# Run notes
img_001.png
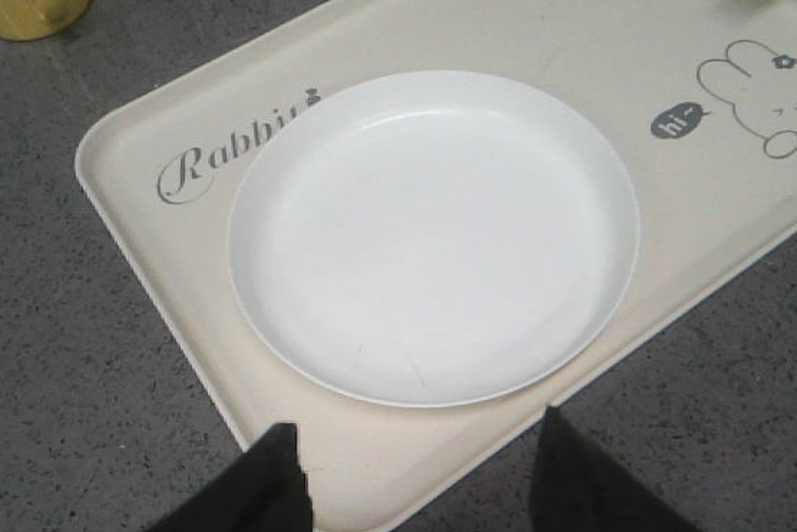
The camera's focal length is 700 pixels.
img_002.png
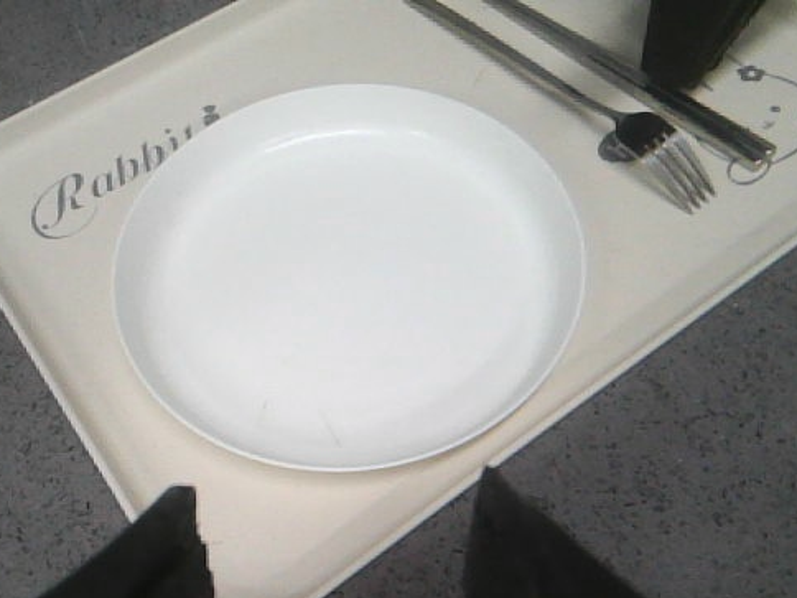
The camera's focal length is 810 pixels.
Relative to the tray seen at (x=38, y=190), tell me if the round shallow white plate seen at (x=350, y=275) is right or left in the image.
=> right
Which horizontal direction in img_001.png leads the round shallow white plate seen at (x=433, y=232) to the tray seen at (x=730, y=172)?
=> right
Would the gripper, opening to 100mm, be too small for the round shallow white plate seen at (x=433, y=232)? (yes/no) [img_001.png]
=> Yes.
